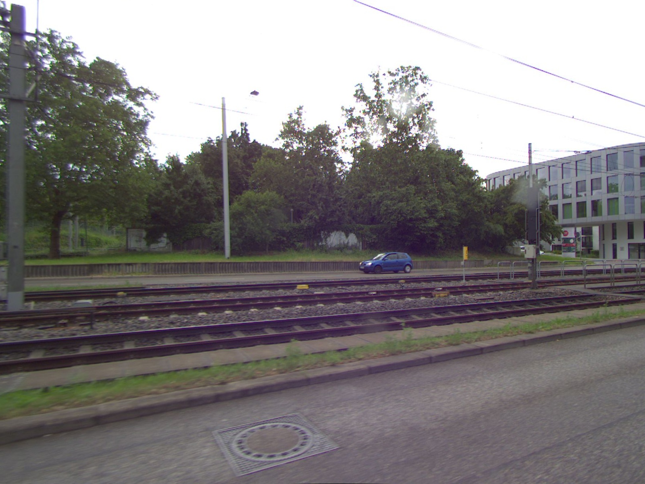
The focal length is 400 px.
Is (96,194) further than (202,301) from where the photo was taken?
Yes

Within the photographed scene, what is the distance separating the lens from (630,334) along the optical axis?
21.5 ft

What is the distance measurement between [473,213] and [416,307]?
97.9ft

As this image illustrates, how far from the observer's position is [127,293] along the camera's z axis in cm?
1346

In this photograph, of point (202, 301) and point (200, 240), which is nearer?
point (202, 301)

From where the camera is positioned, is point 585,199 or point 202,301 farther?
point 585,199

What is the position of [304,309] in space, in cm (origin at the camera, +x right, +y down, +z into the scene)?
(-43, 164, 997)

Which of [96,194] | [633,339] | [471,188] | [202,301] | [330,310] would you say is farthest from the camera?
[471,188]

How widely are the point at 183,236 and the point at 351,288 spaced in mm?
23267

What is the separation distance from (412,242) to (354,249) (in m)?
6.33

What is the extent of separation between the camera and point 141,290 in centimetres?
1364

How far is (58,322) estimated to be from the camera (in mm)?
9186

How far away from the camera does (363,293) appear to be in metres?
12.5

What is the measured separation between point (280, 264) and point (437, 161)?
69.0 feet

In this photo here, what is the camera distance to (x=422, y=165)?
4381cm

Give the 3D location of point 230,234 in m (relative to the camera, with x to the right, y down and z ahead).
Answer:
(-6.85, -0.51, 30.02)

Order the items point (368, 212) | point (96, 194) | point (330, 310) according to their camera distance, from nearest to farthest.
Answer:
point (330, 310) < point (96, 194) < point (368, 212)

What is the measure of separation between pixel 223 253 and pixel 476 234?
24.6m

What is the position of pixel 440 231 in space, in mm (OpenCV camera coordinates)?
(10455, -870, 34477)

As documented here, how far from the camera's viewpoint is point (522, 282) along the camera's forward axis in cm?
1601

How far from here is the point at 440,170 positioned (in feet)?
129

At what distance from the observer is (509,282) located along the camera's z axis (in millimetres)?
15572

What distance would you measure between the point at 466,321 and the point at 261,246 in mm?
27160
